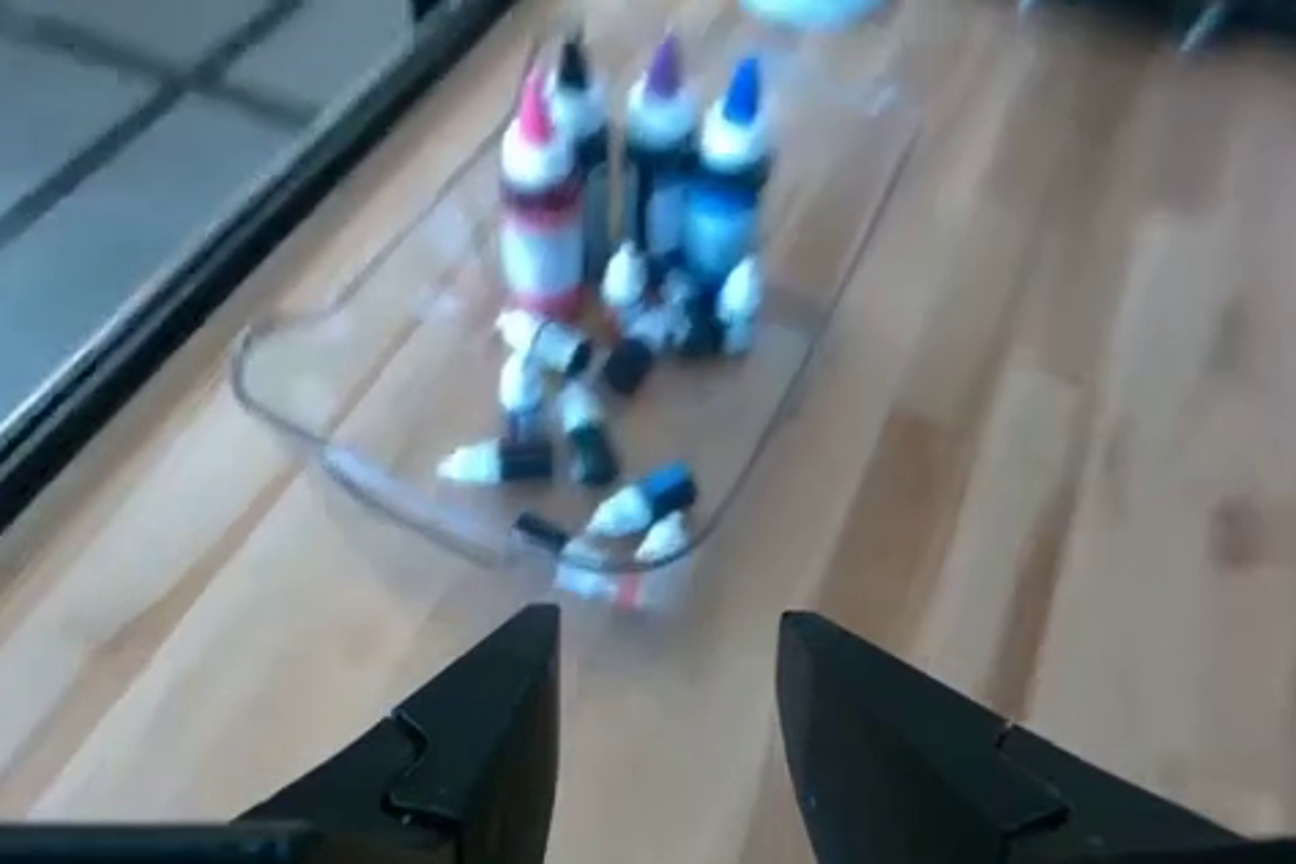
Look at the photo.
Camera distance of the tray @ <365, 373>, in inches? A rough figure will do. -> 17 inches from the camera.
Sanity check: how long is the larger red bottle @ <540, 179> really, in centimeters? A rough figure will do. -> Maybe 10 centimeters.
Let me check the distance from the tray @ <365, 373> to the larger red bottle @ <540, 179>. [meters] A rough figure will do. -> That's roughly 0.13 meters.
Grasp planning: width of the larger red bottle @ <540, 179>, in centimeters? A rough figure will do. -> Close to 3 centimeters.
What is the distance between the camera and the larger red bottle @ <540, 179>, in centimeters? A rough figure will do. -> 36 centimeters or so.
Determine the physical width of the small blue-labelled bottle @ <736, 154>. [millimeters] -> The small blue-labelled bottle @ <736, 154>: about 32 millimeters.
